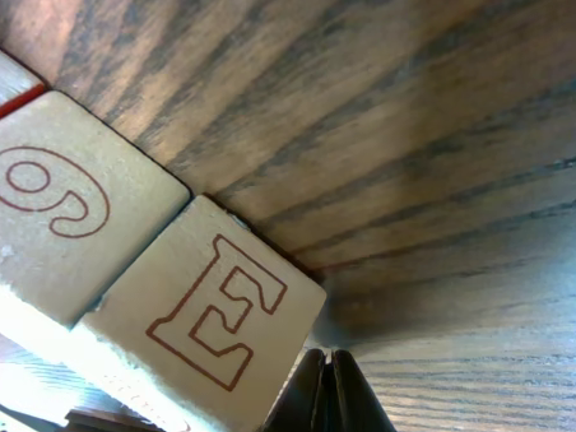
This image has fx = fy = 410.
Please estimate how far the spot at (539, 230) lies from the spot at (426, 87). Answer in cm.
2.4 cm

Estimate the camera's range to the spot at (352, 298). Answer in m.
0.079 m

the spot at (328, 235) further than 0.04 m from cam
Yes

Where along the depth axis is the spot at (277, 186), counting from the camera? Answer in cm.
6.6 cm

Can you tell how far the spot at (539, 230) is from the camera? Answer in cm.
5.1 cm

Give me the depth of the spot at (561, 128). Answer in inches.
1.6 in

